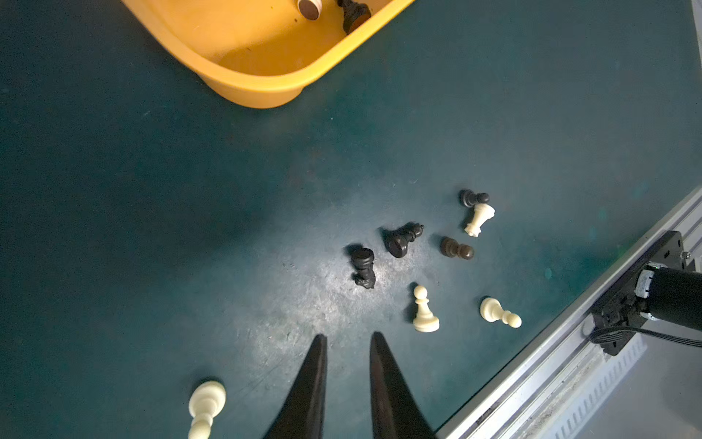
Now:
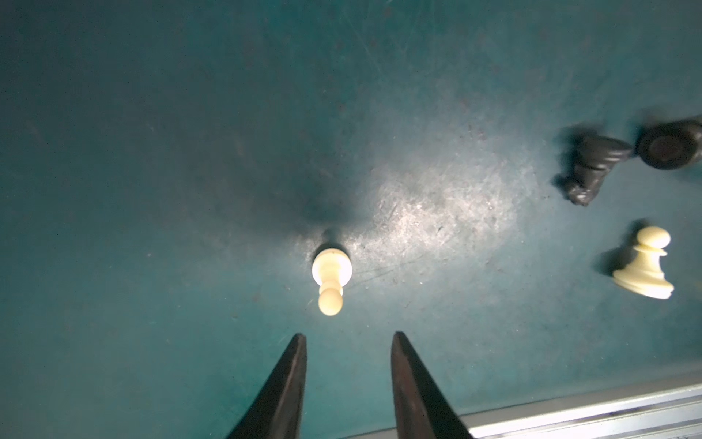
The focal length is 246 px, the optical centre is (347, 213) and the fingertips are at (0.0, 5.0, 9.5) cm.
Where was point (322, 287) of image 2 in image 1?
[195, 423]
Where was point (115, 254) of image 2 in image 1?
out of view
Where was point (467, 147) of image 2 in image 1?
[286, 277]
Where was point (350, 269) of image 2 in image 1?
[224, 394]
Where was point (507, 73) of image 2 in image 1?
[295, 230]
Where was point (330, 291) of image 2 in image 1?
[199, 424]
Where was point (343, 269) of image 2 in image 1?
[216, 397]
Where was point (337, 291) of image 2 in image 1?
[206, 422]
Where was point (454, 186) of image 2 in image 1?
[287, 302]
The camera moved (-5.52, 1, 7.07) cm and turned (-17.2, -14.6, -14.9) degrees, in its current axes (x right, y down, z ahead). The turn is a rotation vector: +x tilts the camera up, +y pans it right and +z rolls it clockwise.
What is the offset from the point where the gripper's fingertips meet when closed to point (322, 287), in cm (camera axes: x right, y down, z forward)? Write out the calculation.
Match in image 1: (195, 423)
Lens distortion: small
With the camera's turn undone = (195, 423) rotated by (17.2, 14.6, 14.9) degrees = (259, 278)
Disparity in x = 259 - 322 = -63 px
Pixels from centre = 259 - 347 = -88 px
Depth = (focal length × move right - pixels from centre × move ahead) / disparity = (246 × (-5.52) - (-88) × 7.07) / (-63) = (-1357.92 - (-622.16)) / (-63) = -735.76 / (-63) = 11.7 cm
Right of the camera ≈ -1.2 cm
Down from the camera ≈ 3.3 cm
From the fingertips = (right, down, depth) - fingertips = (-1.2, 3.3, 11.7) - (0.0, 5.0, 9.5) = (-1.2, -1.7, 2.2) cm
Between the fingers? no
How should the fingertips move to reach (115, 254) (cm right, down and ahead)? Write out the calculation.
Match in image 1: out of view, so can't triangulate
Depth by eye ≈ 13.2 cm
Right of the camera ≈ -12.5 cm
Down from the camera ≈ 2.0 cm
From the fingertips = (right, down, depth) - fingertips = (-12.5, 2.0, 13.2) - (0.0, 5.0, 9.5) = (-12.5, -3.0, 3.7) cm
Between the fingers? no
